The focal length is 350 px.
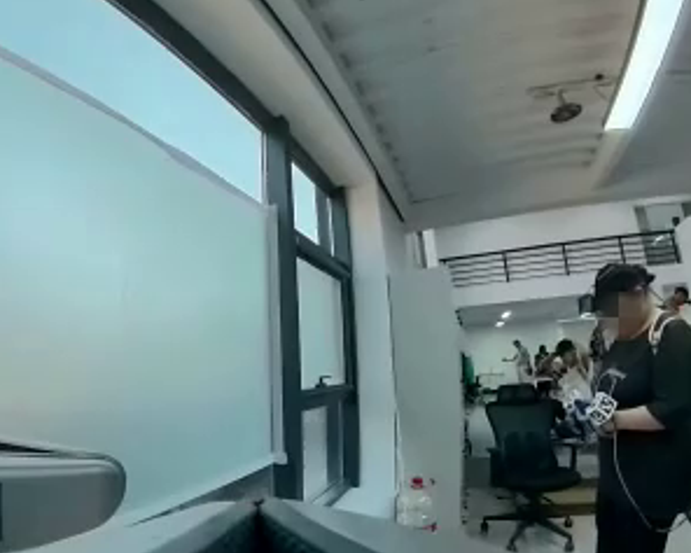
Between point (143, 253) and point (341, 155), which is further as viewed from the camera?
point (341, 155)

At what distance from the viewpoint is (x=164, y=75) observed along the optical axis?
1224mm

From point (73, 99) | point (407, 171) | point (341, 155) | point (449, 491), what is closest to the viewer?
point (73, 99)

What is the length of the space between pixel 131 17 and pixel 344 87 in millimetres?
1167

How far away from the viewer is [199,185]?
128.8 centimetres

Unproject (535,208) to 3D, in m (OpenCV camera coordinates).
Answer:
(1.898, -0.691, 3.465)

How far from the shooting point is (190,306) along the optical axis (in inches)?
44.60

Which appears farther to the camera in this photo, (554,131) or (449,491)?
(554,131)

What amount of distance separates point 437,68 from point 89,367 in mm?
2348

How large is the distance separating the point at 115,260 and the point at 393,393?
188.4 cm

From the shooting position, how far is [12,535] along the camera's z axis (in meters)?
0.05

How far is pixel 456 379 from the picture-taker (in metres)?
2.18

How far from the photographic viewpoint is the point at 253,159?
70.43 inches

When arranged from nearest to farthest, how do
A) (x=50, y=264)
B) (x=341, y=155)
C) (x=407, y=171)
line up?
(x=50, y=264) → (x=341, y=155) → (x=407, y=171)

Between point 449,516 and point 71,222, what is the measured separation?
2.45 metres

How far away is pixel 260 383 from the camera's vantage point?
1456mm

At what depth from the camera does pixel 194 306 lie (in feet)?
3.79

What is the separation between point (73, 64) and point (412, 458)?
2.57 meters

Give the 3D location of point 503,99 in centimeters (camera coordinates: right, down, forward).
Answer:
(110.7, -121.6, 233.6)

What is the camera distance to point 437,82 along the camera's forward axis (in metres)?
2.18

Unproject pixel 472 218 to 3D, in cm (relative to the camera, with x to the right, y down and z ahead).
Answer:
(129.1, -59.7, 361.8)

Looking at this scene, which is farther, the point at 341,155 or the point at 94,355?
the point at 341,155

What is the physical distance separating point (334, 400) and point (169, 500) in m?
1.33
